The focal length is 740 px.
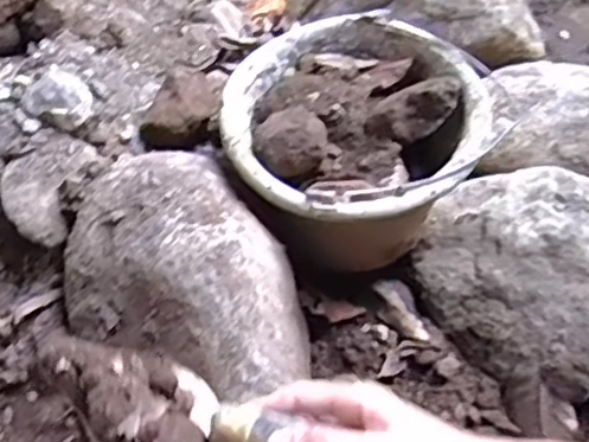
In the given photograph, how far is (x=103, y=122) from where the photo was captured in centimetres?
76.7

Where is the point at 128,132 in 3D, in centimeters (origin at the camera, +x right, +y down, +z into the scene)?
(-17.7, -9.5, 77.7)

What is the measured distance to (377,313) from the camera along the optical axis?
31.02 inches

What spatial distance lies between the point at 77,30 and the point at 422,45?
0.371 metres

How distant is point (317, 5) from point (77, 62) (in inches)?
13.74

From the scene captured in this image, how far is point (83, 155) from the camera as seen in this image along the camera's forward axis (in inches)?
27.91

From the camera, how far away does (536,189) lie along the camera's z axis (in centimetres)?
76.4

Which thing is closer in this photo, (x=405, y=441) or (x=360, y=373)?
(x=405, y=441)

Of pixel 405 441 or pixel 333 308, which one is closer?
pixel 405 441

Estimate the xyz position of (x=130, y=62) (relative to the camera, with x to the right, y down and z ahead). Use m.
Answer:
(-0.186, -0.182, 0.822)

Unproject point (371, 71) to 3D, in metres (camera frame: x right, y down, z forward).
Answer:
(0.076, -0.152, 0.767)

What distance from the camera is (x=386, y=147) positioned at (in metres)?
0.700

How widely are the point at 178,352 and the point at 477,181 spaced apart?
38.5cm

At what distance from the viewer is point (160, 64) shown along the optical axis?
0.844m

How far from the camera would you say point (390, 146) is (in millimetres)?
699

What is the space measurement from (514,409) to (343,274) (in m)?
0.194

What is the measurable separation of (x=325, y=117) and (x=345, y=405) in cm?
33.8

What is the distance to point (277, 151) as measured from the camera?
0.688 m

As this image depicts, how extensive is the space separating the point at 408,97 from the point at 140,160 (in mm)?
253

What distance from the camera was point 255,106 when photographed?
75.6 centimetres
